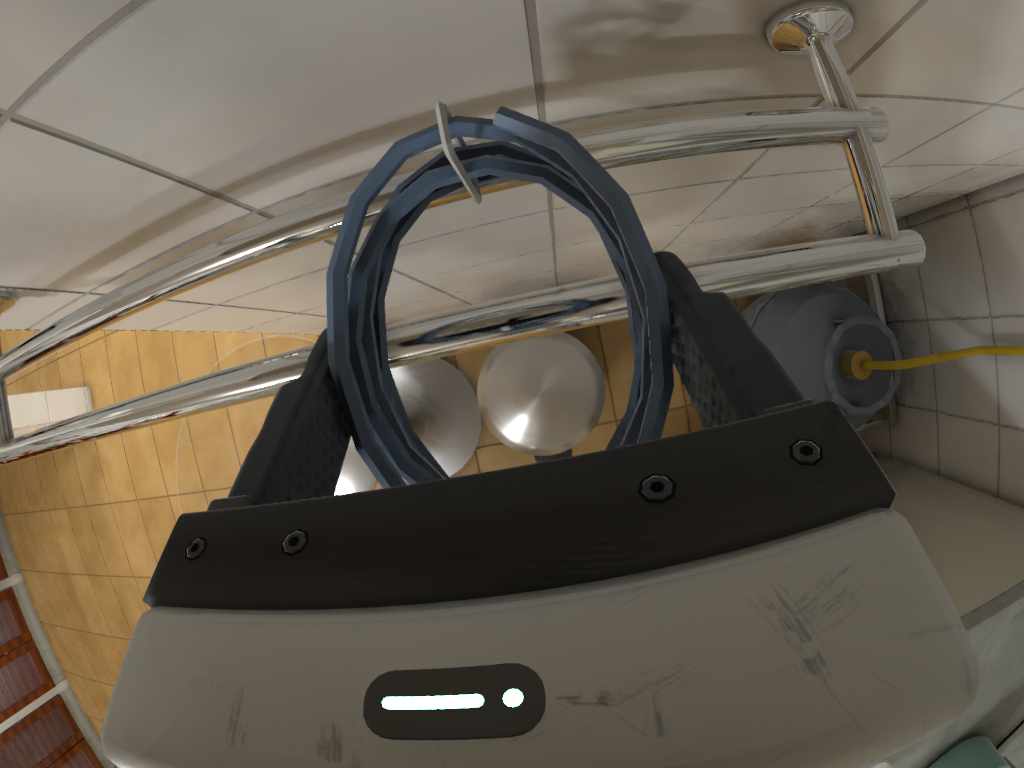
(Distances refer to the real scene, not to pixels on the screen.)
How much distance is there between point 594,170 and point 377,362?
0.084 meters

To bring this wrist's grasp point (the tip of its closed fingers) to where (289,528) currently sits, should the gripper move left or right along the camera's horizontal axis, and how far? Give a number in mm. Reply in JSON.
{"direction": "left", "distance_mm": 29}

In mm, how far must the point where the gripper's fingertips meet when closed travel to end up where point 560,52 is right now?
143

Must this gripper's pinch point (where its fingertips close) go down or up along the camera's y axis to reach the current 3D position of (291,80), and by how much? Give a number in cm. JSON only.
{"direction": "up", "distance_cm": 10.7}

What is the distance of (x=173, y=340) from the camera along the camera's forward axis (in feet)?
4.712

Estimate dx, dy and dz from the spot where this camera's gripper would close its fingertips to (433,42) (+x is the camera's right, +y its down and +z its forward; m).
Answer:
(-0.028, -0.120, 0.022)

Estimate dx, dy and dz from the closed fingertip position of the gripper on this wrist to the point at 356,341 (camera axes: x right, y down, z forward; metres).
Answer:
(-0.040, 0.009, -0.013)

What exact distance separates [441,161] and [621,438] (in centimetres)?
9.9

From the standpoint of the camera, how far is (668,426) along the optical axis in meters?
1.300

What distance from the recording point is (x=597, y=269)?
96.5 cm

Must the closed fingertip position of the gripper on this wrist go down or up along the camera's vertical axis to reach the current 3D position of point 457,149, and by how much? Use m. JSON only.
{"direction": "up", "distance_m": 0.051}

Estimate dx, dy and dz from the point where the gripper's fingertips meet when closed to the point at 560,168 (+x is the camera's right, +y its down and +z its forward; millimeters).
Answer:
(17, -36, -27)

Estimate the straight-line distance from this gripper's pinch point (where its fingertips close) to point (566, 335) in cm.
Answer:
81.2

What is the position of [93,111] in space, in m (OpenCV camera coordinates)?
(-0.170, -0.111, 0.131)

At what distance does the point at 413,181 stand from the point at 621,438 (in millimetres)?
99

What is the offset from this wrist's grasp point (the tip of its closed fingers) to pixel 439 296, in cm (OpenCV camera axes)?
(-12.9, -13.9, 75.1)

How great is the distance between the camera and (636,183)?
431 mm

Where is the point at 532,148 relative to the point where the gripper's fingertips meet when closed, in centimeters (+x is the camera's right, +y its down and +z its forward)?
(1.0, -4.1, -2.9)

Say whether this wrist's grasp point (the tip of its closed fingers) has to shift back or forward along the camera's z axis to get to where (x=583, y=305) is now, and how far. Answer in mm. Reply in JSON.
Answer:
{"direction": "forward", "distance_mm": 36}

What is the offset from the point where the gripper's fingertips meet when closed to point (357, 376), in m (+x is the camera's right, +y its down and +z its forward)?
(-0.039, 0.019, -0.014)
